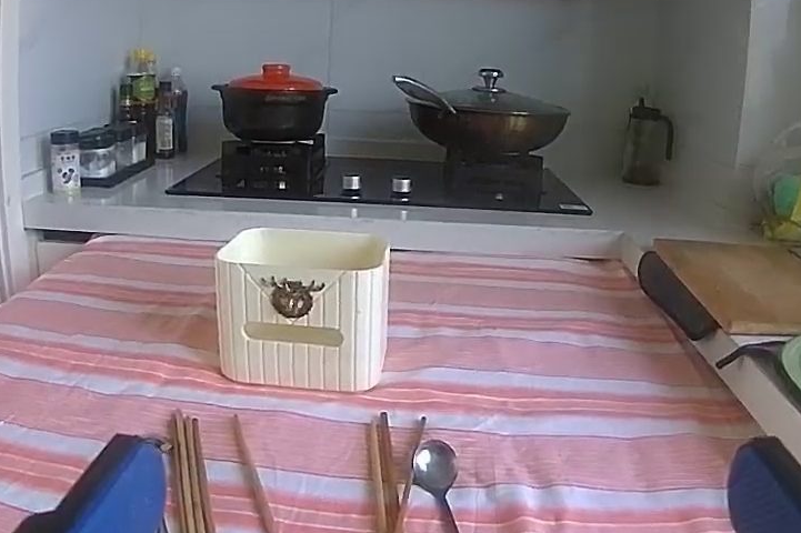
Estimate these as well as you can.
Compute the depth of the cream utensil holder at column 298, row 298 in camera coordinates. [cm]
61.1
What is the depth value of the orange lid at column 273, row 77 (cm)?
127.6
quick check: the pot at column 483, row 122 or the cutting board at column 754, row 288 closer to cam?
cutting board
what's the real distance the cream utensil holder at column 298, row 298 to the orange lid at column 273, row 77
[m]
0.784
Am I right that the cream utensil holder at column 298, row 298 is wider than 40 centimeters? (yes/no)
No
